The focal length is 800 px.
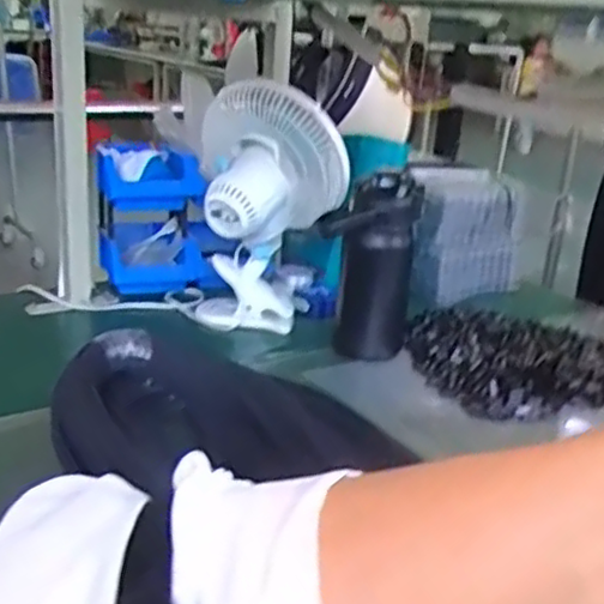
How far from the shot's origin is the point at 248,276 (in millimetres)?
1136

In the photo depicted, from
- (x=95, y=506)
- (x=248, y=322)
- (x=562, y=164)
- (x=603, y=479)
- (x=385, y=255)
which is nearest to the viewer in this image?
(x=603, y=479)

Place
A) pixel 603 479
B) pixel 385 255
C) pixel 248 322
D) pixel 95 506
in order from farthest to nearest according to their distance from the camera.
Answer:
1. pixel 248 322
2. pixel 385 255
3. pixel 95 506
4. pixel 603 479

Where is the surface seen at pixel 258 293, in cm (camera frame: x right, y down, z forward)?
(-6.2, -1.3, 114.0)

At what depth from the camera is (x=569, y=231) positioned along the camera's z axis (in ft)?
6.692

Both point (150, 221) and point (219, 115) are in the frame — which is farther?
point (150, 221)

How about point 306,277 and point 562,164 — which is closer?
point 306,277

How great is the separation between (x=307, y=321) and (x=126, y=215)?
31.6cm

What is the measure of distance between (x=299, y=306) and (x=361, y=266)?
195 millimetres

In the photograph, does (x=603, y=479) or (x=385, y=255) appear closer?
(x=603, y=479)

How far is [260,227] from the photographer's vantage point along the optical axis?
1054 mm

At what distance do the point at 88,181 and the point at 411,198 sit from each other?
21.16 inches

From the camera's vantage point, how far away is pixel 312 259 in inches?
50.13

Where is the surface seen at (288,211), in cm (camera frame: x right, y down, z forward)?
(-1.9, -12.2, 107.5)

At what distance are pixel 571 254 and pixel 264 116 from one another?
124.3 centimetres

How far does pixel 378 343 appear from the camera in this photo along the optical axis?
41.51 inches

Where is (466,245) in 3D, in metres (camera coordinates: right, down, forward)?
(0.264, -0.091, 1.277)

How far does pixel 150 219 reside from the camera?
4.060 feet

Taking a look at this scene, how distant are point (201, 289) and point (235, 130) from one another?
273 mm

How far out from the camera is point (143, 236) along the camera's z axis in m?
1.286

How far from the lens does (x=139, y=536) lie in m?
0.226

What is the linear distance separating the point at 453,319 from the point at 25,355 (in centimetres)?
63.6

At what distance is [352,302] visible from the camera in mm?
1047
